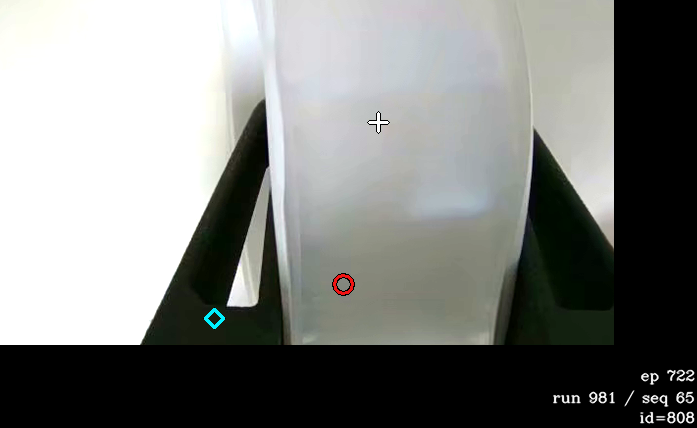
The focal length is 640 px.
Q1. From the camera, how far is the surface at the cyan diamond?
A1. About 7.7 centimeters

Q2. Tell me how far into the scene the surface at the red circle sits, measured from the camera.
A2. About 8.4 centimeters

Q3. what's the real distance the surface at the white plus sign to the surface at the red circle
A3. About 2.2 centimeters

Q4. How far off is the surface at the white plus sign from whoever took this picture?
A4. About 7.9 centimeters

